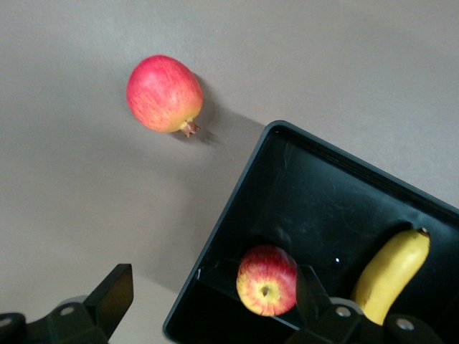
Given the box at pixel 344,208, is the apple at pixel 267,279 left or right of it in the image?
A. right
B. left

B.

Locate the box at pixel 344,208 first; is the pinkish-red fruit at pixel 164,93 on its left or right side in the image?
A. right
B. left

B.

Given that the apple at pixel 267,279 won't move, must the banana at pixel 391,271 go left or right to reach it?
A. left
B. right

A.

